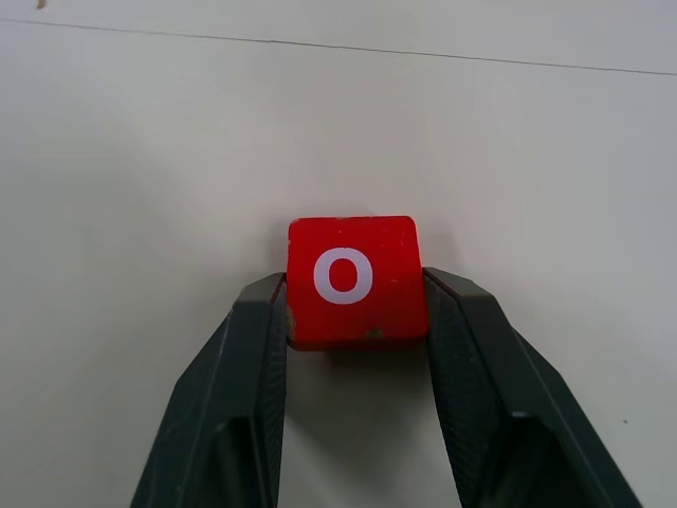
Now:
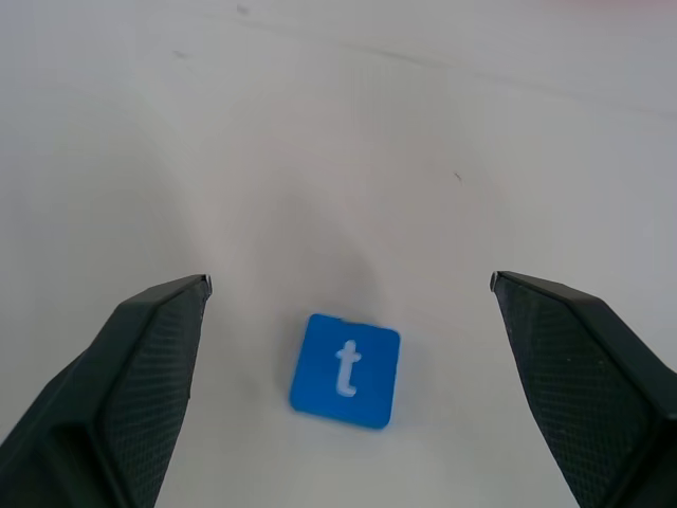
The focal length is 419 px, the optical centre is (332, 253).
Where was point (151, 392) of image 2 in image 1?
on the gripper
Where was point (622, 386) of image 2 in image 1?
on the gripper
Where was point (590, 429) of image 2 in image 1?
on the gripper
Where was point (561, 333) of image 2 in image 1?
on the gripper
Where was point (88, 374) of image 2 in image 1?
on the gripper
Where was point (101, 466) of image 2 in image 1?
on the gripper
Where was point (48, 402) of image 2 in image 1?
on the gripper
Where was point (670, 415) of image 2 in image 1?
on the gripper
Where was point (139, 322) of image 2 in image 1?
on the gripper
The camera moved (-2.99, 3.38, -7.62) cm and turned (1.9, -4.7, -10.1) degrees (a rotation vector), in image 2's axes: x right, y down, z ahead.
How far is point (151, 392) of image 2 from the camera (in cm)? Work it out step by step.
Match in image 1: it moves with the camera, so can't triangulate
Estimated depth ≈ 6.9 cm
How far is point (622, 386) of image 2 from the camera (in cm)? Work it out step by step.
Match in image 1: it moves with the camera, so can't triangulate
Estimated depth ≈ 6.0 cm
